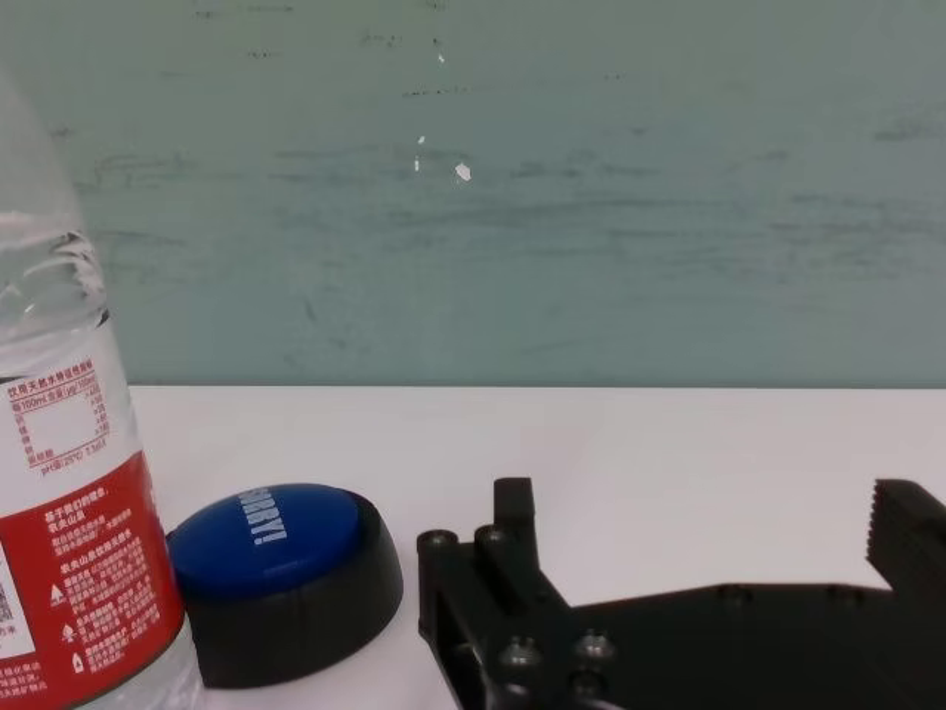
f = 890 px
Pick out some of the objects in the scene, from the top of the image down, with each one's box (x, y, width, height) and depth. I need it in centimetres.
- plastic water bottle: [0, 74, 203, 636], 22.0 cm
- blue push button: [169, 484, 192, 117], 29.2 cm

